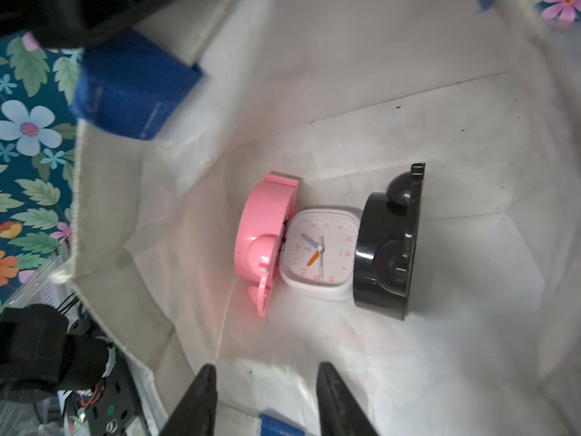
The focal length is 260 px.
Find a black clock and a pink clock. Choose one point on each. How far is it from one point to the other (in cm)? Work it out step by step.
Black clock: at (387, 251), depth ≈ 19.3 cm
Pink clock: at (264, 243), depth ≈ 24.1 cm
Difference across the image ≈ 9.0 cm
Depth difference = 24.1 - 19.3 = 4.8 cm
Straight-line distance = sqrt(difference across the image^2 + depth difference^2) = sqrt(9.0^2 + 4.8^2) = 10.2 cm
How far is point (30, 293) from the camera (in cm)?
56.2
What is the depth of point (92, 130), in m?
0.10
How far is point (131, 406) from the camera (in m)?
0.34
